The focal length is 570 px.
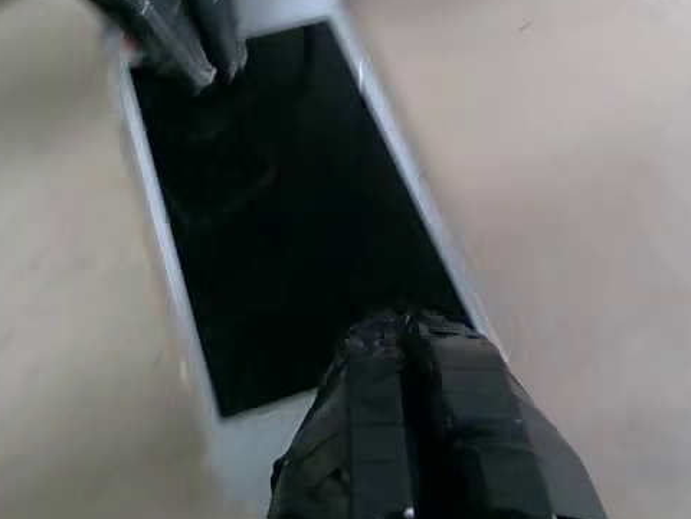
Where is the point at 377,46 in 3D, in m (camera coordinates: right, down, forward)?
(0.007, -0.049, 0.133)

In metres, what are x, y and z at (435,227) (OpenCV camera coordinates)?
(0.019, -0.007, 0.118)

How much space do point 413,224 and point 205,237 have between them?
0.043m

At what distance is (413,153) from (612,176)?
43mm

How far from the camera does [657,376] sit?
0.106 metres

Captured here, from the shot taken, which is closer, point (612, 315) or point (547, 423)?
point (547, 423)

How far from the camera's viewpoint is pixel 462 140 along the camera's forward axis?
12.4 centimetres

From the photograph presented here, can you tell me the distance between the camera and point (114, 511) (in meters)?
0.094

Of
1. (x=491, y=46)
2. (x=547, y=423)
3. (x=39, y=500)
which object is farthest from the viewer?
(x=491, y=46)

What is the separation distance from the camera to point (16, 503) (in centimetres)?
9.5

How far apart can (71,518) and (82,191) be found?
0.064m

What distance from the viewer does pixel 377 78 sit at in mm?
131

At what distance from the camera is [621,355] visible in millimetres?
108

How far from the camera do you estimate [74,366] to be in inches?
4.15

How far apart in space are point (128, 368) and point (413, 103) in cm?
8.1

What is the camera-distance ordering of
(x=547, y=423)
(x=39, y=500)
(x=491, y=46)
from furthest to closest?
(x=491, y=46)
(x=39, y=500)
(x=547, y=423)

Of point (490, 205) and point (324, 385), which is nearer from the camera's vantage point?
point (324, 385)

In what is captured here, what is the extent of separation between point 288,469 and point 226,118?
84 millimetres

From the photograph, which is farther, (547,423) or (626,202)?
(626,202)

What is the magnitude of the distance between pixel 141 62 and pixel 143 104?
0.011 m

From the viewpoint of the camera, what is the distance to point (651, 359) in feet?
0.352

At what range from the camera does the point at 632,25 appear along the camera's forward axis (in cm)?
13.8

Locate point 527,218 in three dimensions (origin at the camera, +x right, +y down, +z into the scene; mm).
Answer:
(38, -8, 118)
